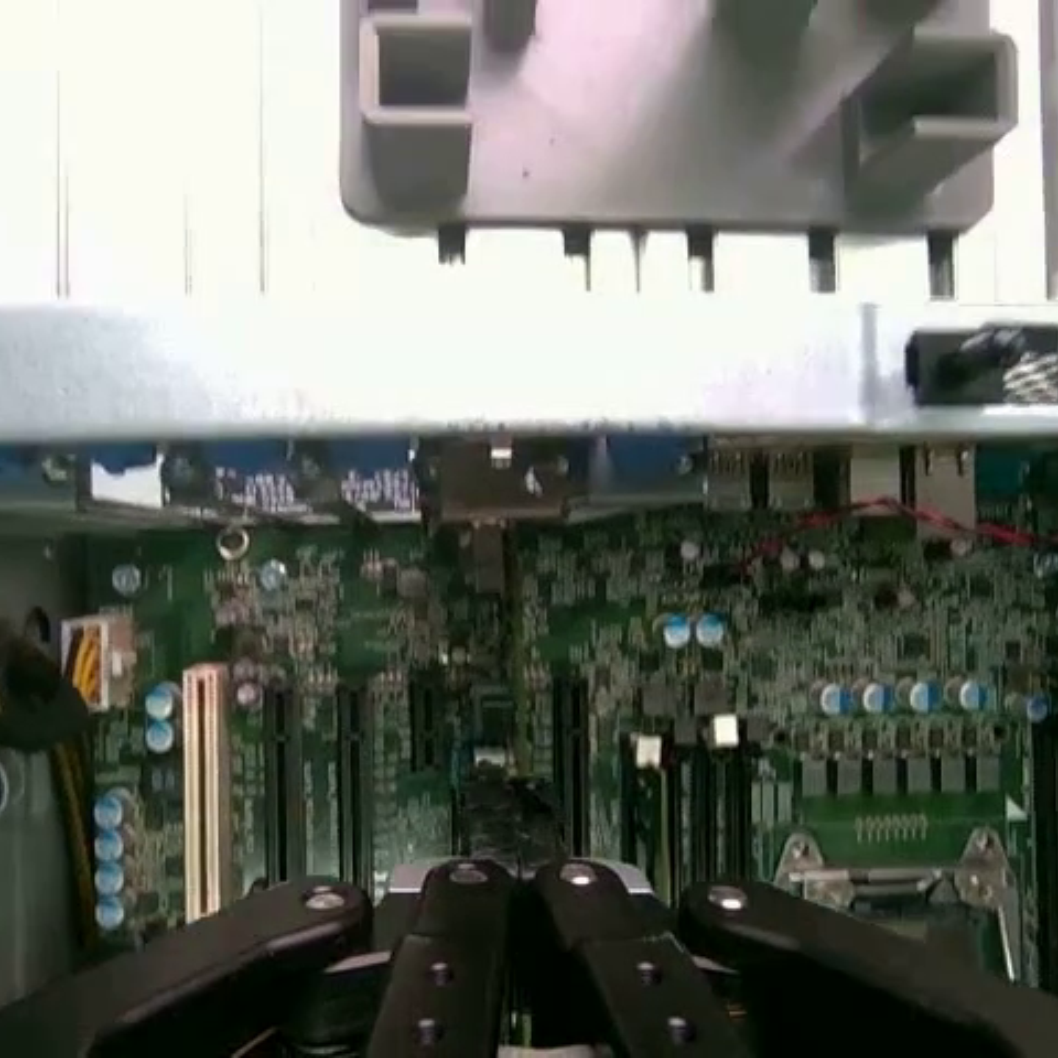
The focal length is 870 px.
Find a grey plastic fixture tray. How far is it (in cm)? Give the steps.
Location: (854, 115)
Endpoints: (342, 116), (1015, 116)
Apparent span = 1015 − 342 = 673 px
Actual span ≈ 19.4 cm
Distance = focal length × actual span ÷ apparent span = 870 × 19.4 ÷ 673 = 25.1 cm
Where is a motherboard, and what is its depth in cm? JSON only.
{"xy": [741, 684], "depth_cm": 25.3}
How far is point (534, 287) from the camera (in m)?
0.274
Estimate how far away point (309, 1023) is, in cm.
9.5
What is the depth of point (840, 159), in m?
0.275
